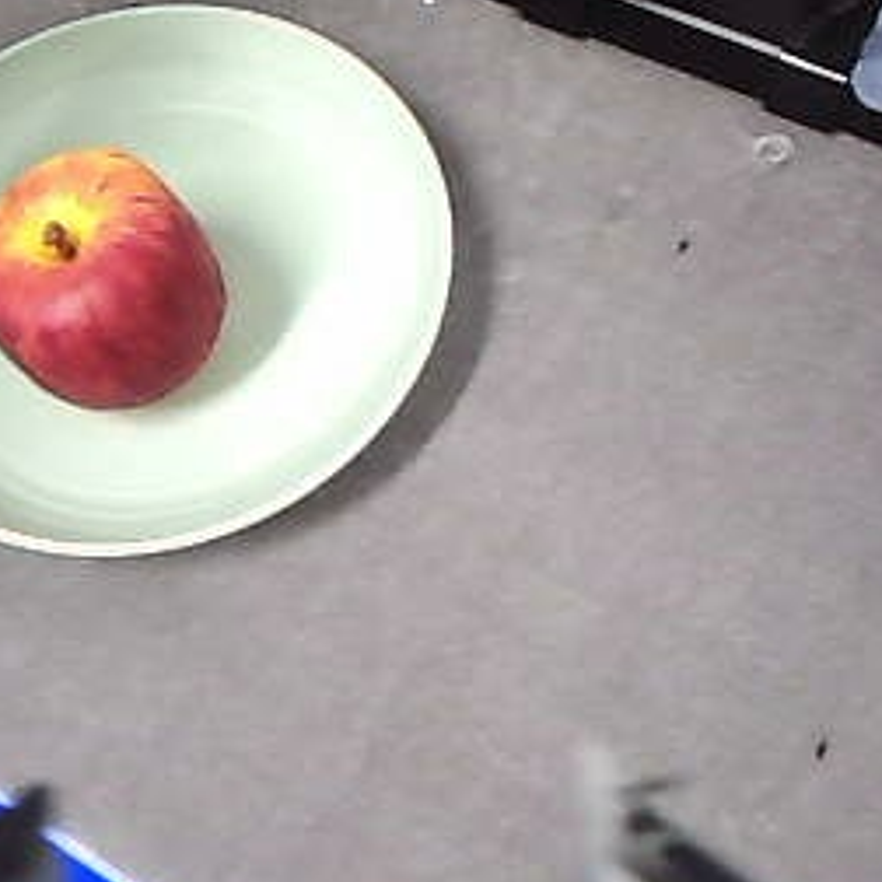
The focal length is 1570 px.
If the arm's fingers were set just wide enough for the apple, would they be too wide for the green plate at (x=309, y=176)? no
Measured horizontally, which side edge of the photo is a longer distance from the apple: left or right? right
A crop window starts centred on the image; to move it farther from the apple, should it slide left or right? right
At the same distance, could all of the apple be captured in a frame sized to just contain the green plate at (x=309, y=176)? yes
